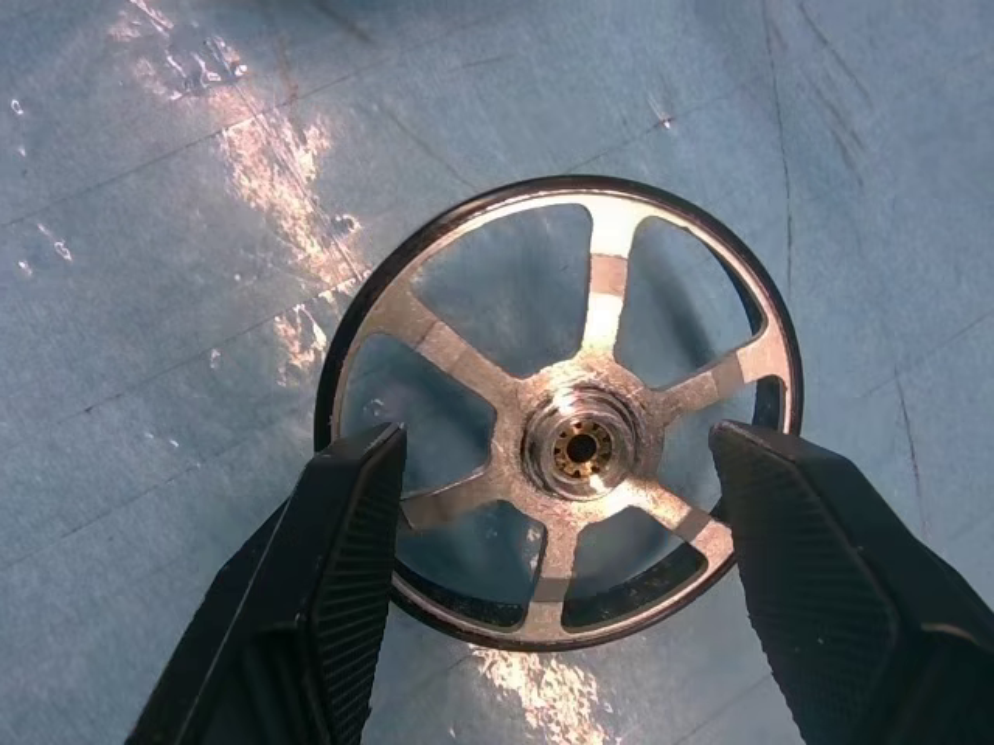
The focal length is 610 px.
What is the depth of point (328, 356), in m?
0.102
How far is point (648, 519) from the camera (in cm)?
12.5
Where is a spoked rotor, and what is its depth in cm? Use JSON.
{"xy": [578, 438], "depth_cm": 10.3}
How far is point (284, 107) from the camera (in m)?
0.118
